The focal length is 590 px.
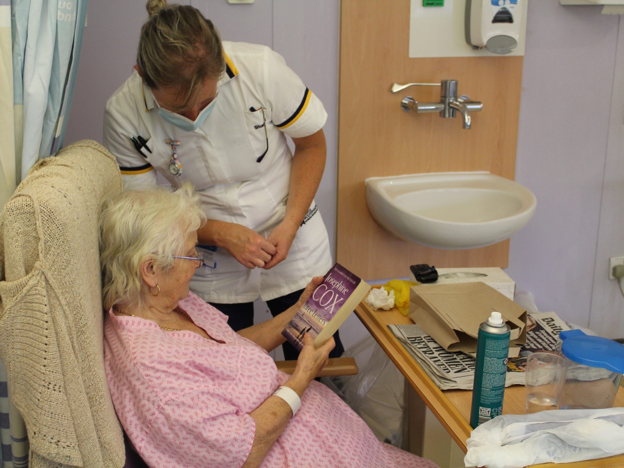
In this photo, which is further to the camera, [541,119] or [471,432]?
[541,119]

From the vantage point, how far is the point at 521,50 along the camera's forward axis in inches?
94.4

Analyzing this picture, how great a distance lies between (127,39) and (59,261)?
1.42 meters

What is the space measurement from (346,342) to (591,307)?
126 cm

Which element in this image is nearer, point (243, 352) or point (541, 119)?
point (243, 352)

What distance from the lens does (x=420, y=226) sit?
2.11m

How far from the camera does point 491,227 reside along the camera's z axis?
2053 mm

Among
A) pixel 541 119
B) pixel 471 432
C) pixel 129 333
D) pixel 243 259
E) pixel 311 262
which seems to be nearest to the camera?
pixel 471 432

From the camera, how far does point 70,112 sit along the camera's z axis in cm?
217

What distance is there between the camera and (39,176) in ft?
3.32

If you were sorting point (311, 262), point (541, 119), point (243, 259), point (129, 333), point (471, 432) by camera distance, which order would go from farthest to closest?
point (541, 119) > point (311, 262) > point (243, 259) > point (129, 333) > point (471, 432)

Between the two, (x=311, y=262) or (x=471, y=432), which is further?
(x=311, y=262)

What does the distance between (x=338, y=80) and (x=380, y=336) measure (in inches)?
46.5

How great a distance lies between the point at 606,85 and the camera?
2587mm

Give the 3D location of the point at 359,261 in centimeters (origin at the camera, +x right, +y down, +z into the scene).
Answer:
(20, 12, 252)

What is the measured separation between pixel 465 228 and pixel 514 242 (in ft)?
2.59

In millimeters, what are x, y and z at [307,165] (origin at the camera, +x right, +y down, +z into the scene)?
(-14, -208, 1791)

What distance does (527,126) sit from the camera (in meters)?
2.55

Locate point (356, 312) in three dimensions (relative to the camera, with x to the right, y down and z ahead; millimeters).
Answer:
(123, 220, 1645)

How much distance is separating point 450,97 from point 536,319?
1107mm

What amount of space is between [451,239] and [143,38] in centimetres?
126

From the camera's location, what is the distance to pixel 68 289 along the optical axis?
0.94 metres

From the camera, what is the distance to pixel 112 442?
3.38ft
